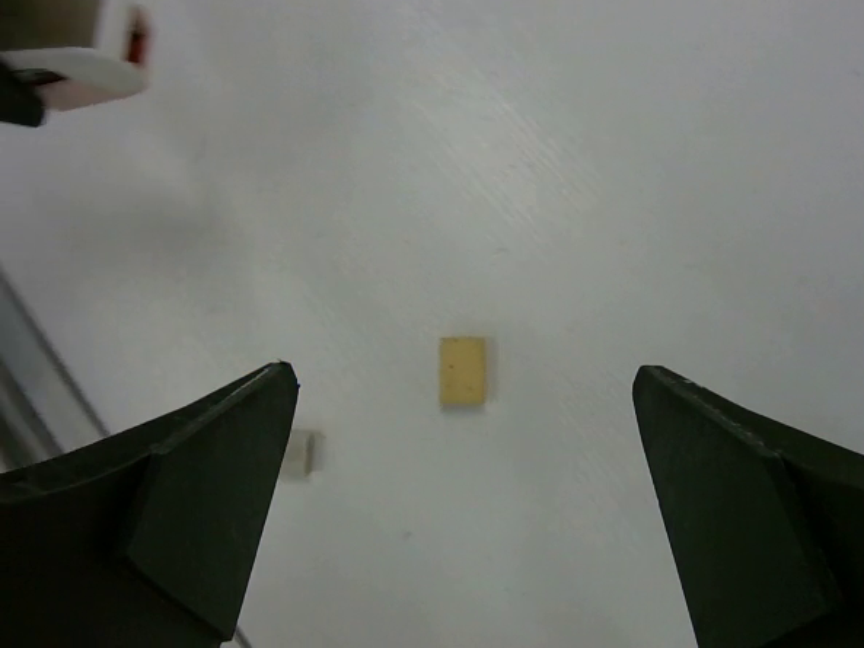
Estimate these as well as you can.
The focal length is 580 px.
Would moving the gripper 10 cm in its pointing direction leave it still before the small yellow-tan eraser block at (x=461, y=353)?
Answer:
Nope.
